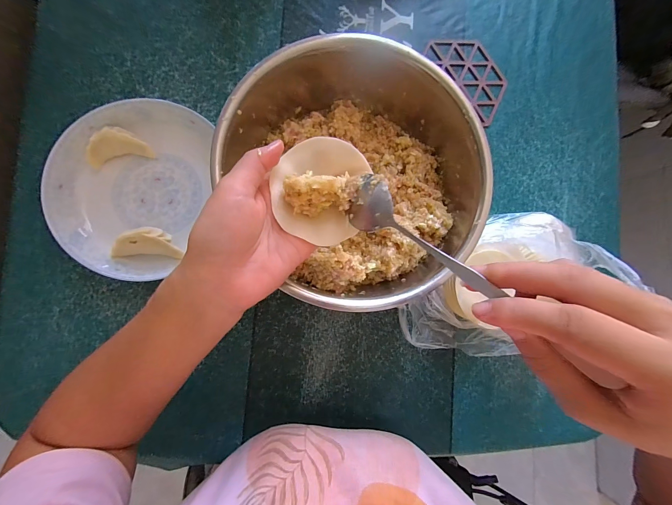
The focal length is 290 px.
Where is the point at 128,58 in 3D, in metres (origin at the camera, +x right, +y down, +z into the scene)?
(-0.258, -0.240, 0.362)

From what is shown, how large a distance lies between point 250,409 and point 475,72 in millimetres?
530

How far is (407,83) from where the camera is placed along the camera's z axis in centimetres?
30.5

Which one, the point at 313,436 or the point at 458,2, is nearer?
the point at 313,436

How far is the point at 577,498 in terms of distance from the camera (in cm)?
109.9

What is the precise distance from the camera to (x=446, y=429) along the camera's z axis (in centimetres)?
36.4

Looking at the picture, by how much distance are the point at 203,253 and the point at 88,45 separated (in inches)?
15.19

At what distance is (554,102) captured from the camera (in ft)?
1.37

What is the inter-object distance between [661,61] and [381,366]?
1011mm

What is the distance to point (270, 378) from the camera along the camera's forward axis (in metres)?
0.34

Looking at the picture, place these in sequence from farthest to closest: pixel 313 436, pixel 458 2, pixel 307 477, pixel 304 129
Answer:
pixel 458 2 > pixel 304 129 > pixel 313 436 > pixel 307 477

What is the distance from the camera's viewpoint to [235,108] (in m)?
0.26

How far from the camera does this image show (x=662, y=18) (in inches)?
28.06

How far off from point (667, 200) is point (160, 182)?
1.45 metres

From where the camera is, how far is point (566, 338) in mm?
127

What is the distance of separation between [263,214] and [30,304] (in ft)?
1.07

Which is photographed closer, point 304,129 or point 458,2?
point 304,129

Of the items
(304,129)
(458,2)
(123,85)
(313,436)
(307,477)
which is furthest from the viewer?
(458,2)

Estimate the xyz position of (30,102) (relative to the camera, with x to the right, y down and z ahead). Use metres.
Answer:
(-0.364, -0.179, 0.348)

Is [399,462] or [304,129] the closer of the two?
[399,462]

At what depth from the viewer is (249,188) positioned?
187mm

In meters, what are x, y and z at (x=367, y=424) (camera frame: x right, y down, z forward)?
(0.038, 0.206, 0.350)

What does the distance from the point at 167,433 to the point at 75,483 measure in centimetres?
13.2
